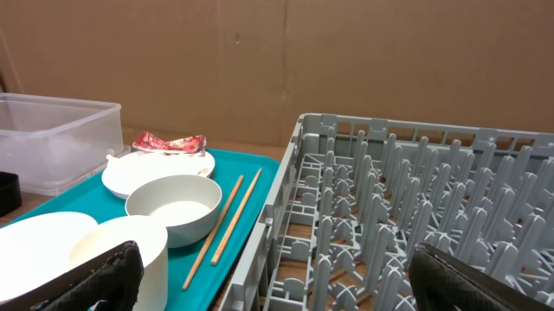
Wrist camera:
pixel (536, 121) observed depth - 0.500 m.
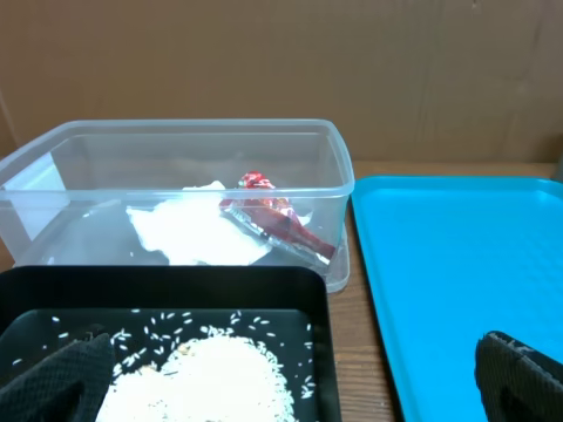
pixel (177, 236) observed depth - 0.325 m.
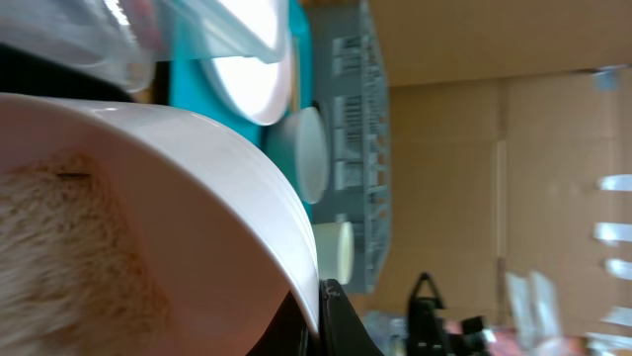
pixel (441, 145) observed depth - 1.066 m.
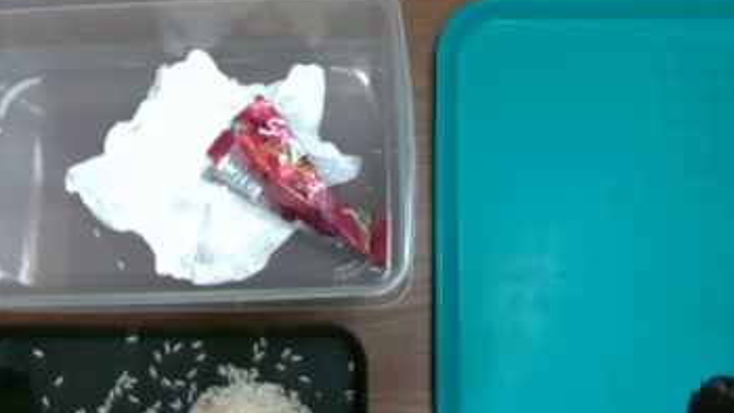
pixel (7, 332) observed depth - 0.467 m.
